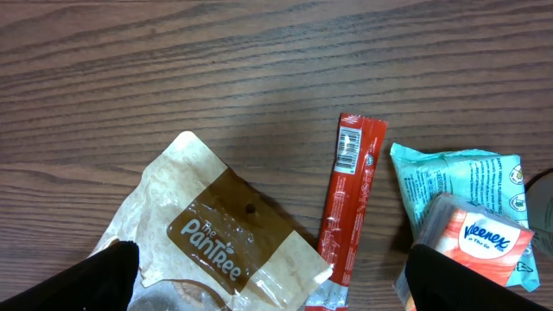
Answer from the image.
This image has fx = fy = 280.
The scene depth at the teal packet at x=475, y=174 is 0.173 m.
The gripper's remaining advance to be level with the brown-and-cream packet at x=223, y=250 is 0.082 m.
The gap between the jaw tips and the orange-and-white Kleenex tissue pack is about 0.137 m.
Centering the tool tip on the teal packet at x=475, y=174 calls for a sideways translation of 0.125 m right.
